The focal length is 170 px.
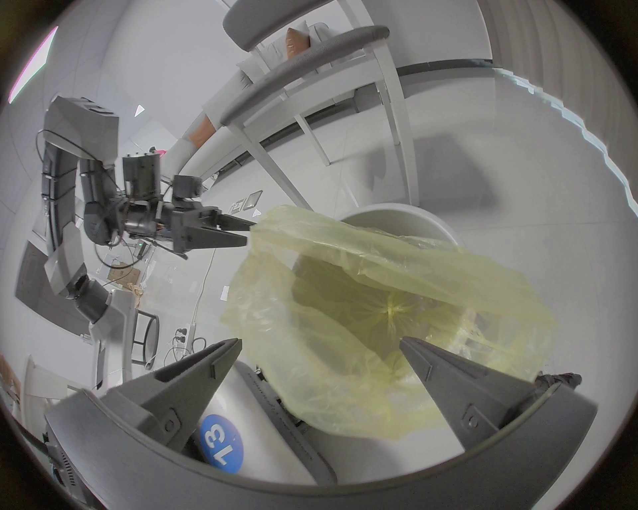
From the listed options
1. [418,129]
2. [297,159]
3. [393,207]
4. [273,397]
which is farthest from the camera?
[297,159]

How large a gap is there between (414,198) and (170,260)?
6.667 feet

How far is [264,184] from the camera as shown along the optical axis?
1.030 meters

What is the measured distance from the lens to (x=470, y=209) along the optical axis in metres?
0.363

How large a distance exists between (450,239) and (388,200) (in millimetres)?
399

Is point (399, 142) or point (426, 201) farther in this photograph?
point (399, 142)

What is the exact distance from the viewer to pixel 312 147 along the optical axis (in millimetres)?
959

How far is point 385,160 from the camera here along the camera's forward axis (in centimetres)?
60.5

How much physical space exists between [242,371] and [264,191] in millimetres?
955

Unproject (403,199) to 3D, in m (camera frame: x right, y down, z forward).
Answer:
(0.263, -0.176, 0.486)

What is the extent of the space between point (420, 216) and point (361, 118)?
42.38 inches

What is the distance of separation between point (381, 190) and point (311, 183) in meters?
0.353

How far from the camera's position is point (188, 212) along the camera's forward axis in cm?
17.5

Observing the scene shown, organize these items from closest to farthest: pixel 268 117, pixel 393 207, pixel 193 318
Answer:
pixel 393 207, pixel 268 117, pixel 193 318

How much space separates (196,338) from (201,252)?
1.997 ft

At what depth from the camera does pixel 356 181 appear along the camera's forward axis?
2.055 feet

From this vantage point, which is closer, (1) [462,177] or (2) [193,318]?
(1) [462,177]

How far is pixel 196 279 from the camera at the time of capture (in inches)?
36.19

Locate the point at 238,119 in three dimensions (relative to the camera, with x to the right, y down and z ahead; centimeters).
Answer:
(-16.7, -28.5, 28.1)

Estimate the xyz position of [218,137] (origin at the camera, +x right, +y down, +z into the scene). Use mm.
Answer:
(-910, -1072, 1241)

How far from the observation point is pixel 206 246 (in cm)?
17.5

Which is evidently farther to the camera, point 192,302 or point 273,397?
point 192,302

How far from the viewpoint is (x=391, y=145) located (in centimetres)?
62.9
